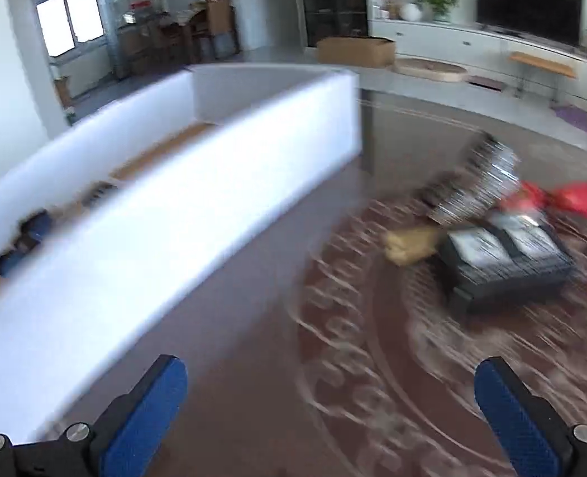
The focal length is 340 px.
direct distance the spot at (446, 449)–the spot at (299, 426) (inches) ... 3.2
extra camera distance the spot at (395, 90) compared to the spot at (114, 290) (inches) ... 76.9
the spot at (426, 57) distance from viewpoint (inches) ... 98.9
deeper object, the spot at (446, 449) vs the spot at (210, 426) ... spot at (210, 426)
the spot at (529, 428) depth (from camera) (inches) ... 2.4
the spot at (299, 426) camera range (inches) ... 6.7
